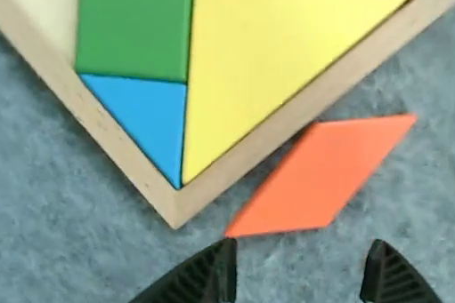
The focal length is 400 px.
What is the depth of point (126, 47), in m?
0.124
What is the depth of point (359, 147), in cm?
13.0
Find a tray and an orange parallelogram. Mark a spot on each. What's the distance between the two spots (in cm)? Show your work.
Tray: at (325, 94), depth ≈ 13.0 cm
Orange parallelogram: at (322, 176), depth ≈ 13.1 cm
Gap in the image plane ≈ 2.6 cm
Depth gap = 13.1 - 13.0 = 0.1 cm
Total distance = √(gap in the image plane² + depth gap²) = √(2.6² + 0.1²) = 2.6 cm
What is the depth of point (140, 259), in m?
0.139
